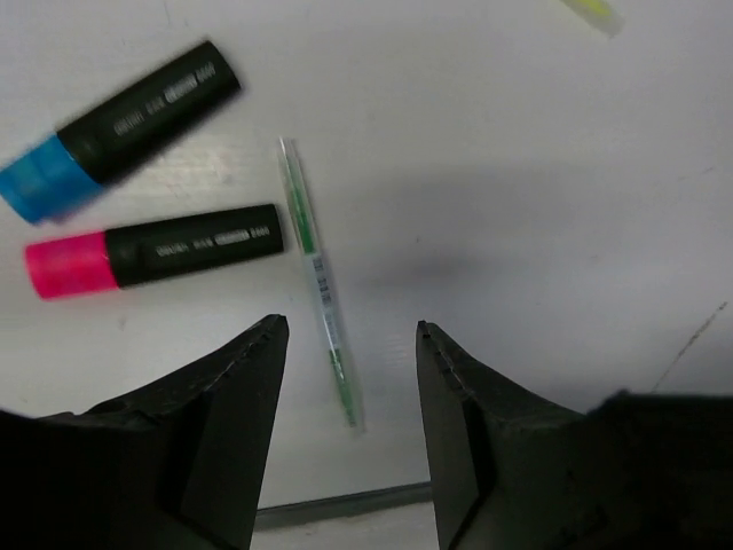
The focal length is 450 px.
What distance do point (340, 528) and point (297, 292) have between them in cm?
13.3

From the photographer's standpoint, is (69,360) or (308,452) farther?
(308,452)

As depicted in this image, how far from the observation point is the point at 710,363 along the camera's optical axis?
269 millimetres

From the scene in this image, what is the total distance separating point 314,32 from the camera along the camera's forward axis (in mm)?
199

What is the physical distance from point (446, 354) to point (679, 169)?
21.6 cm

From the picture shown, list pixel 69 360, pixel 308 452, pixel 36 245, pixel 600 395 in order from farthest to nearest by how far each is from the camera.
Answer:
1. pixel 600 395
2. pixel 308 452
3. pixel 69 360
4. pixel 36 245

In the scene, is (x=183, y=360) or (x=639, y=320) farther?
(x=639, y=320)

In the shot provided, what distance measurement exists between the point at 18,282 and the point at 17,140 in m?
0.061

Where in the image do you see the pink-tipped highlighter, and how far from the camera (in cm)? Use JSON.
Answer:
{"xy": [156, 249], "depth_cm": 19.0}

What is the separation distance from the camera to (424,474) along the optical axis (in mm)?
250

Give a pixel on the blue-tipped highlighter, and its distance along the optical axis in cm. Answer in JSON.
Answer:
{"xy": [120, 128], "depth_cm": 18.0}

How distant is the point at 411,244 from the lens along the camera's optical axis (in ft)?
0.736

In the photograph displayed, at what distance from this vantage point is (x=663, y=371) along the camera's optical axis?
0.869 feet

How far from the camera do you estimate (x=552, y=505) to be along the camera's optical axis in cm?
4.8

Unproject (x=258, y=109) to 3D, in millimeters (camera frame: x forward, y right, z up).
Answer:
(201, -49, 76)

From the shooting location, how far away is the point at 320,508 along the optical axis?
0.792ft

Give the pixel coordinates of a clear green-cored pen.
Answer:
[321,282]

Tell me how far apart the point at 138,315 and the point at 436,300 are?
0.145 metres

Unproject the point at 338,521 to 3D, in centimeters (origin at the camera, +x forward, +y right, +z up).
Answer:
(24.3, -1.5, -13.2)

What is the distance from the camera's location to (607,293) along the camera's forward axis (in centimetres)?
24.8
